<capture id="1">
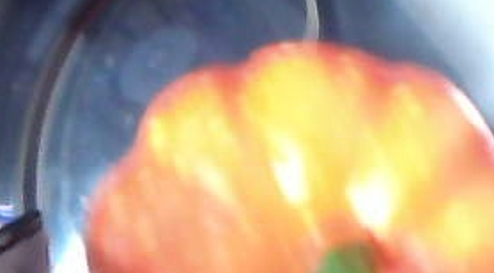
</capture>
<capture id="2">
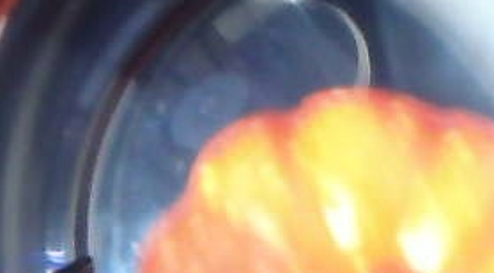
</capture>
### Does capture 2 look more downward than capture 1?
No

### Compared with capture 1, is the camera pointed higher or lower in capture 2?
Higher

